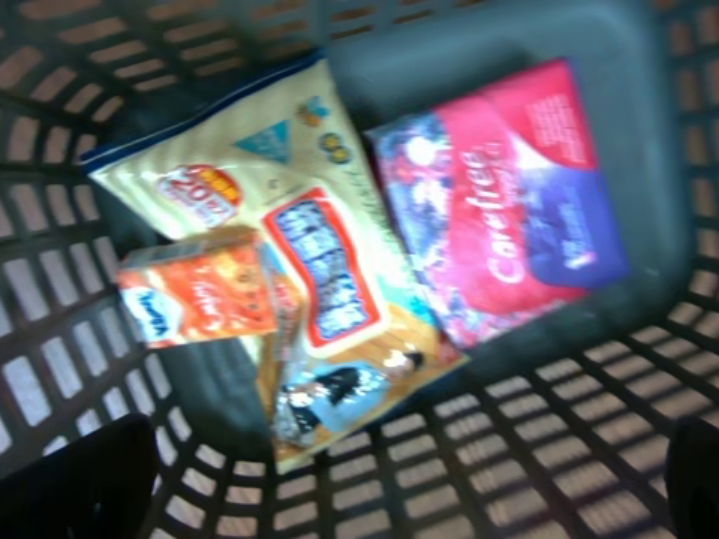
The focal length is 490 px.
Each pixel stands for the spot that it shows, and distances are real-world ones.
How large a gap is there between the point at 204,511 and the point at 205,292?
0.378ft

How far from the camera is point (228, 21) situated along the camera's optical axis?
0.724 feet

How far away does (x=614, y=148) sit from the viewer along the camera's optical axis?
0.314m

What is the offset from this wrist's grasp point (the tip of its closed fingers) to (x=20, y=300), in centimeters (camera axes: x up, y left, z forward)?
(2.2, 14.2, 11.1)

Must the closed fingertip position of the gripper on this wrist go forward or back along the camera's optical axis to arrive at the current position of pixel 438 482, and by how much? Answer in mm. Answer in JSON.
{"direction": "back", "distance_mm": 29}

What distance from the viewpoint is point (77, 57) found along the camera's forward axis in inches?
8.41

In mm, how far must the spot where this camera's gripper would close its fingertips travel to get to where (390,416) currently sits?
234

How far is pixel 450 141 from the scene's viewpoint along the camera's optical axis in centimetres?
25.2

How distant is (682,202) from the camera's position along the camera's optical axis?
313 millimetres

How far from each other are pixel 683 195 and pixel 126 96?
1.140ft

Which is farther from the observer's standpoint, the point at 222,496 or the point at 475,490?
the point at 222,496

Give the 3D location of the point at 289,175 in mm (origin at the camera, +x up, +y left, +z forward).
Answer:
(49, 35, 257)

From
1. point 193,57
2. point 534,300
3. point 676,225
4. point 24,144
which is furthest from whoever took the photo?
point 676,225

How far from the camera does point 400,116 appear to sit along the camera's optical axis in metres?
0.303

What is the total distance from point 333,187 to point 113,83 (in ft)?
0.380

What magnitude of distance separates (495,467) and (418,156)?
170 millimetres

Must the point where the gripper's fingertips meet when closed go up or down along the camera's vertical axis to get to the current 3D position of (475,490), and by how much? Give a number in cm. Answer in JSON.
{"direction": "down", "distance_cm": 7.8}

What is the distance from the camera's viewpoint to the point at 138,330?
286mm

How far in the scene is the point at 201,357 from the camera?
1.037ft

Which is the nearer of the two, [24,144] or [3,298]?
[3,298]

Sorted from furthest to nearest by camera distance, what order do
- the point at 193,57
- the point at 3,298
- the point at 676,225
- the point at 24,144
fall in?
1. the point at 676,225
2. the point at 193,57
3. the point at 24,144
4. the point at 3,298

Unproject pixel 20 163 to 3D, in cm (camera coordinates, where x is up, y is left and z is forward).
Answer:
(4.6, 14.6, 22.4)

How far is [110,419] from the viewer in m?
0.238

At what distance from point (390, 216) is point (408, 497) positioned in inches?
5.81

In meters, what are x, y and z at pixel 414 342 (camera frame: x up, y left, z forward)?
(-0.042, -0.032, 0.282)

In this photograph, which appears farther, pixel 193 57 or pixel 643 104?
pixel 643 104

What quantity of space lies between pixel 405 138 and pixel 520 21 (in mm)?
120
